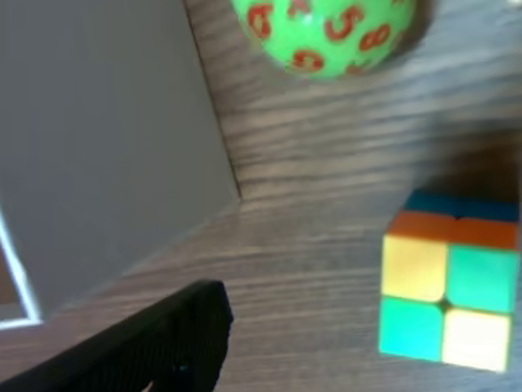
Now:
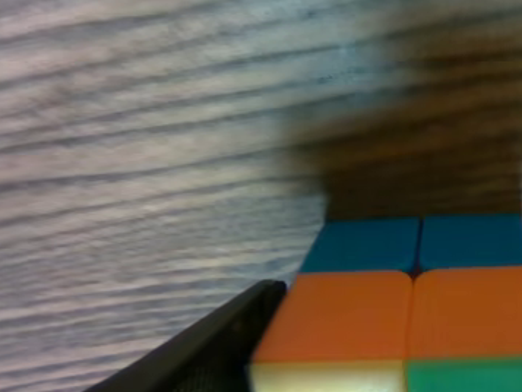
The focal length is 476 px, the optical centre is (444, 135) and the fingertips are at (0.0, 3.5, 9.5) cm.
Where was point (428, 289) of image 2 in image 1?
[462, 223]
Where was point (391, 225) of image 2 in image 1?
[449, 199]
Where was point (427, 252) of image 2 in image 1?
[464, 210]
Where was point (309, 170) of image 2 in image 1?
[412, 177]
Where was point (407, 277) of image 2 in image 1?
[454, 218]
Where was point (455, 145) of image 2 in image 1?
[492, 167]
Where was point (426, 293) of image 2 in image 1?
[461, 224]
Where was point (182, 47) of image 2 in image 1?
[356, 112]
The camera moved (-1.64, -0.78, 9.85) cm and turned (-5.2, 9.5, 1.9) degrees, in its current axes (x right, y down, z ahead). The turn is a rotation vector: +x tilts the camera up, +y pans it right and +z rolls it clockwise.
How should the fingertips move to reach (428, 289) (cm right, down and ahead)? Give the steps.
Same point in image 1: (462, 223)
Lens distortion: small
With the camera's turn undone = (462, 223) rotated by (5.2, -9.5, -1.9) degrees = (385, 180)
Parallax in y = 180 - 289 = -109 px
Pixels from centre = 180 - 135 = 45 px
Depth = (focal length × move down - pixels from centre × move ahead) / parallax = (476 × (-0.78) - 45 × 9.85) / (-109) = (-371.28 - 443.25) / (-109) = -814.53 / (-109) = 7.5 cm
Right of the camera = (x - centre x) × depth / focal length = (428 - 444) × 7.5 / 476 = -0.3 cm
Down from the camera = (y - centre y) × depth / focal length = (289 - 135) × 7.5 / 476 = 2.4 cm
From the fingertips = (right, down, depth) - fingertips = (-0.3, 2.4, 7.5) - (0.0, 3.5, 9.5) = (-0.3, -1.1, -2.0) cm
If I closed now, would that point be between the fingertips? maybe
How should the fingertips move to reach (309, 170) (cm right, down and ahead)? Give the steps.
Same point in image 1: (412, 177)
Lens distortion: small
With the camera's turn undone = (412, 177) rotated by (5.2, -9.5, -1.9) degrees = (332, 136)
Parallax in y = 136 - 170 = -34 px
Pixels from centre = 136 - 135 = 1 px
Depth = (focal length × move down - pixels from centre × move ahead) / parallax = (476 × (-0.78) - 1 × 9.85) / (-34) = (-371.28 - 9.85) / (-34) = -381.13 / (-34) = 11.2 cm
Right of the camera = (x - centre x) × depth / focal length = (309 - 444) × 11.2 / 476 = -3.2 cm
Down from the camera = (y - centre y) × depth / focal length = (170 - 135) × 11.2 / 476 = 0.8 cm
From the fingertips = (right, down, depth) - fingertips = (-3.2, 0.8, 11.2) - (0.0, 3.5, 9.5) = (-3.2, -2.7, 1.7) cm
If I closed now, would that point be between the fingertips? no
